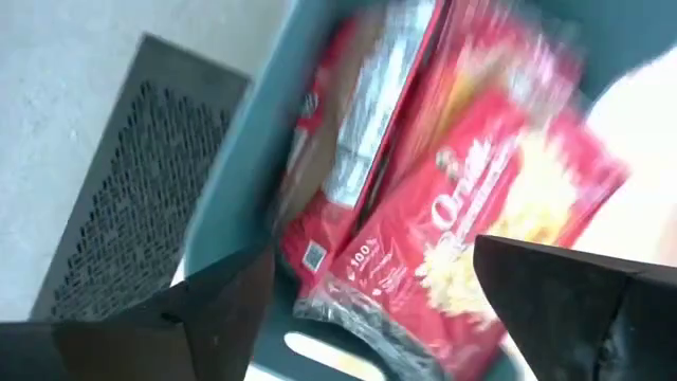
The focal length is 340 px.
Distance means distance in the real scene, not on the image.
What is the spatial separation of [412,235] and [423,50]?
93 millimetres

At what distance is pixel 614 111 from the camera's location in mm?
282

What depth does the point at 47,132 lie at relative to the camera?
27.8 cm

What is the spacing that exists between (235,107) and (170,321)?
0.253m

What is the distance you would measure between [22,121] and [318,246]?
28.3 cm

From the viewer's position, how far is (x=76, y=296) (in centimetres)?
28.3

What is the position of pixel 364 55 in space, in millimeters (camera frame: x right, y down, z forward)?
(12, -74, 182)

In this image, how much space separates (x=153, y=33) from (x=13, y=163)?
0.157m

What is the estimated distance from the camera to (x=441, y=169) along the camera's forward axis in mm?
169

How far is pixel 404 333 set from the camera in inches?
6.84

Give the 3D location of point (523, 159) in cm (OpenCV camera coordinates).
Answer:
(9.2, -1.7, 17.3)

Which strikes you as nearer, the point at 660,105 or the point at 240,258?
the point at 240,258

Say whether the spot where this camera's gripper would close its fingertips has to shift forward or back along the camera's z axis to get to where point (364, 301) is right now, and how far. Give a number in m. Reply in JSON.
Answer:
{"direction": "forward", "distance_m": 0.066}

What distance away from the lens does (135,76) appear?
0.938 feet

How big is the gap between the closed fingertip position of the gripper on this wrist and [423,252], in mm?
68

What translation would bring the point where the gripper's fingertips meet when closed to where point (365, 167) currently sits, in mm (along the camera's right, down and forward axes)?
(2, -32, 65)

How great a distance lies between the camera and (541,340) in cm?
7.5

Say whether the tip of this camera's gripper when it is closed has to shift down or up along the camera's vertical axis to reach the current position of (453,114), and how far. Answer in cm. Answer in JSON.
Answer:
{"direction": "up", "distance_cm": 5.9}

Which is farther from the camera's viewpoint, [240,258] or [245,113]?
[245,113]

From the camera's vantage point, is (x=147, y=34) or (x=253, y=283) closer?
(x=253, y=283)

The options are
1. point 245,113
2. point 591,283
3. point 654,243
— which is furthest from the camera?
point 654,243

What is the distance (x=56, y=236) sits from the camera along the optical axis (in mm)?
282

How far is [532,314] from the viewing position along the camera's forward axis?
0.077m

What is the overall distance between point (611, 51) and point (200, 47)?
303 mm

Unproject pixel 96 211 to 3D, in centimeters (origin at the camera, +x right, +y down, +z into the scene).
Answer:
(-20.5, 1.5, 28.4)

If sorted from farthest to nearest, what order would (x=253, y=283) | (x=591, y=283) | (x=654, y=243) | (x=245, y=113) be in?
(x=654, y=243)
(x=245, y=113)
(x=253, y=283)
(x=591, y=283)

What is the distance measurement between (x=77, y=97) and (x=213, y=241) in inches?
8.83
